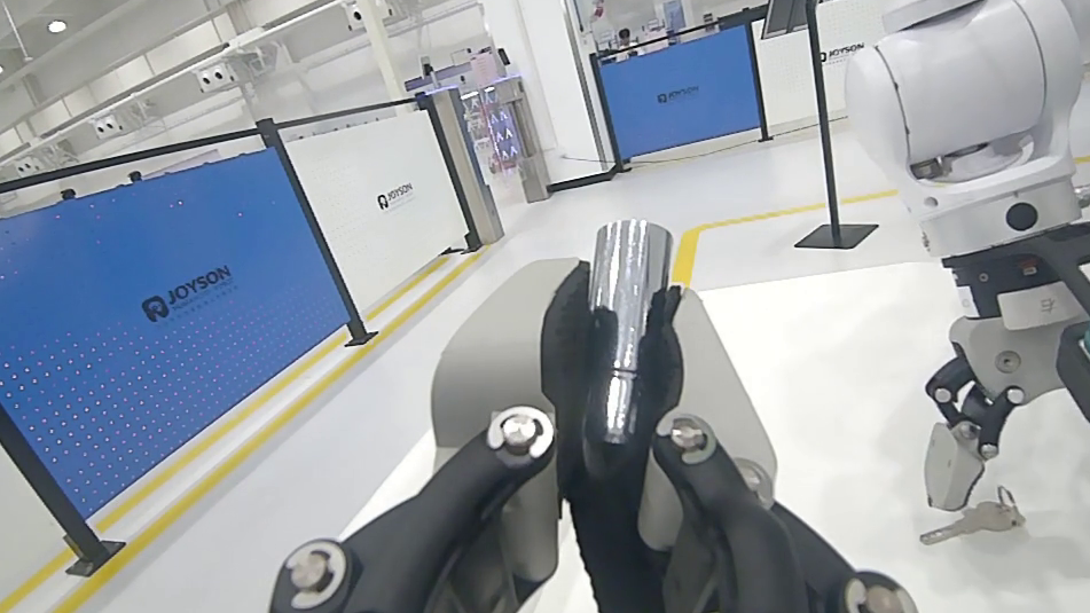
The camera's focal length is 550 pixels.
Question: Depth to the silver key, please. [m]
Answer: Roughly 0.335 m from the viewpoint.

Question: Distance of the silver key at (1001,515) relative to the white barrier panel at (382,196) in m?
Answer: Straight line: 3.425 m.

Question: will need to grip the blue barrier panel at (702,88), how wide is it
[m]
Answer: roughly 0.872 m

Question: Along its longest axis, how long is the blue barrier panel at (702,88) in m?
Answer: around 1.343 m

